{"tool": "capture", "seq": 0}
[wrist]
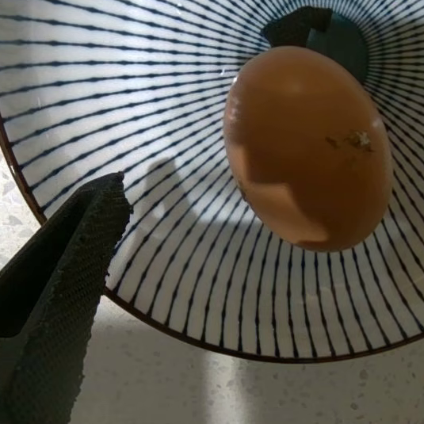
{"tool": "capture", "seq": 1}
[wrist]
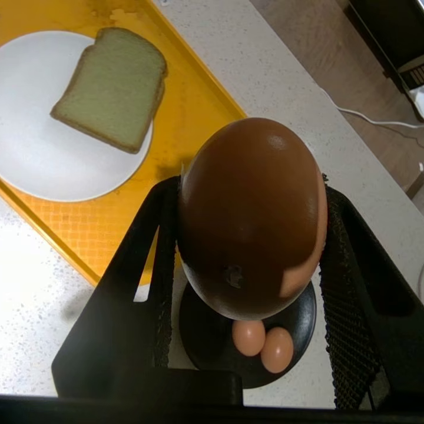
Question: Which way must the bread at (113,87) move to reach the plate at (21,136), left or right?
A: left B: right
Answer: A

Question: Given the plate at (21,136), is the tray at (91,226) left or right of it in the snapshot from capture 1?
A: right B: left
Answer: A

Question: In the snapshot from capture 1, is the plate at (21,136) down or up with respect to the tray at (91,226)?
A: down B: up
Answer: B

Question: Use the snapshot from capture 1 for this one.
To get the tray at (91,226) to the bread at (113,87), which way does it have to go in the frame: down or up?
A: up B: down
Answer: A

